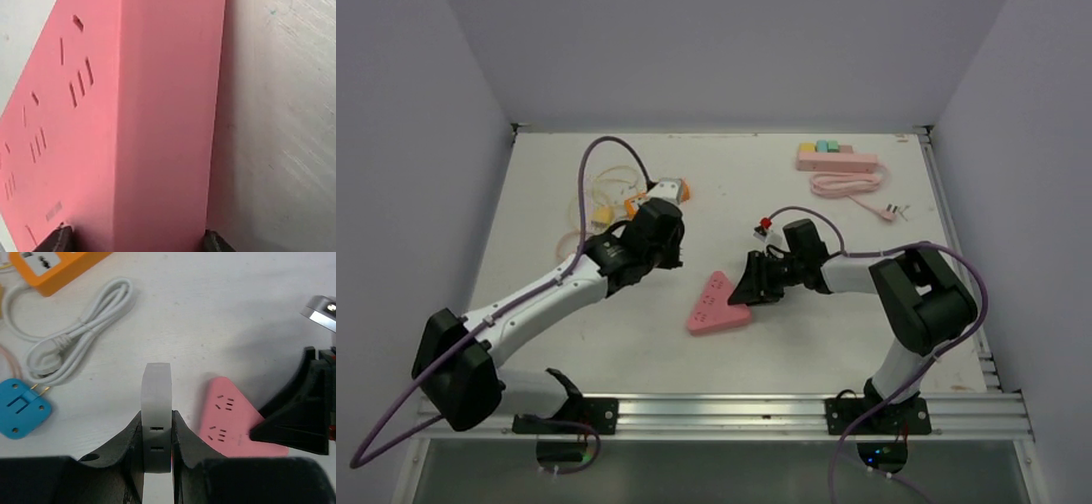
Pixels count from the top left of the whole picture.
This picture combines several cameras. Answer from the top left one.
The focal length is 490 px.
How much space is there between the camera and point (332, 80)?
11.3cm

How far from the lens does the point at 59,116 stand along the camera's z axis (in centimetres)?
14.5

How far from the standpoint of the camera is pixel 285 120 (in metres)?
0.125

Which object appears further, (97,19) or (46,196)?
(46,196)

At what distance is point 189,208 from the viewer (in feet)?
0.420

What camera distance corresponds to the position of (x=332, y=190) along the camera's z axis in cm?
11.8

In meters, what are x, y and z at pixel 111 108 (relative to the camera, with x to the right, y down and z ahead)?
(-0.013, -0.004, 0.115)

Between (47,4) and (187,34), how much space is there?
10.9 cm

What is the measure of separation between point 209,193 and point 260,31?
0.174ft

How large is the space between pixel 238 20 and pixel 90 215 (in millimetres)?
64

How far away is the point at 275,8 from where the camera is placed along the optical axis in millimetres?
121

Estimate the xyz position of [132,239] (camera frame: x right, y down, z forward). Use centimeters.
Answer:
(-0.9, 2.9, 12.2)

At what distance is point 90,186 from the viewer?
5.05 inches

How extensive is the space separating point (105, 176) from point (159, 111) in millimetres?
21

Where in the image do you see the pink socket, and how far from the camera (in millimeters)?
[122, 137], 115 millimeters

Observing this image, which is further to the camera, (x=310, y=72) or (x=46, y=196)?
(x=46, y=196)

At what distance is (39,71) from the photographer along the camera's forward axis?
0.521 ft
